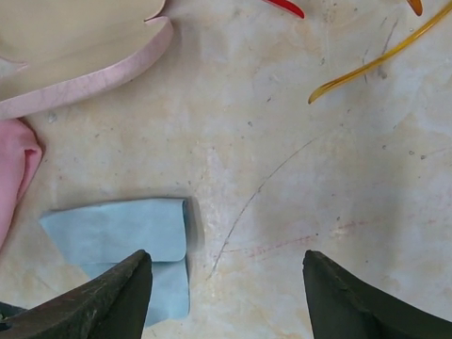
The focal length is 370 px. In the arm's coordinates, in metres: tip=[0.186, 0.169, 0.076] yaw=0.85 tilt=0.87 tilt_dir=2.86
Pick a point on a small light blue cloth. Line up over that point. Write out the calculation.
Small light blue cloth: at (95, 236)
Going straight down, the gripper lands at: (284, 231)
Error right in the image ≈ -0.132 m
Error up in the image ≈ -0.013 m
Image right, in the arm's axes = (cos(yaw), sin(yaw)) = (cos(0.85), sin(0.85)) = (0.660, 0.751)
Image up, in the arm's axes = (-sin(yaw), cos(yaw)) = (-0.751, 0.660)
Move = error right × image right + error up × image up = -0.132 × (0.660, 0.751) + (-0.013) × (-0.751, 0.660) = (-0.077, -0.108) m
New position = tip + move = (0.186, 0.169) + (-0.077, -0.108) = (0.109, 0.061) m
Distance to move = √((-0.077)² + (-0.108)²) = 0.133 m
Already lined up (within 0.02 m)? 0.133 ≥ 0.02, so no
